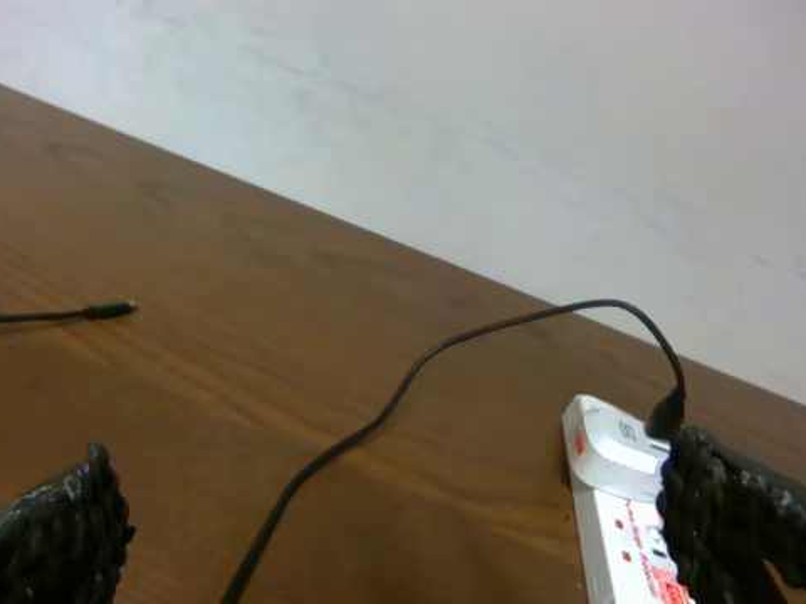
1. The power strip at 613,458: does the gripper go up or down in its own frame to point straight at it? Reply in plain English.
For pointing at the power strip at 613,458, the required vertical shift in gripper coordinates is down.
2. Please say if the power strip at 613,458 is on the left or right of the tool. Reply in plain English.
For alignment with the power strip at 613,458, the direction of travel is right.
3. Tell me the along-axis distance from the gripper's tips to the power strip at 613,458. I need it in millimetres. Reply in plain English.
Along the tool axis, the power strip at 613,458 sits beyond the tool tip by 183 mm.
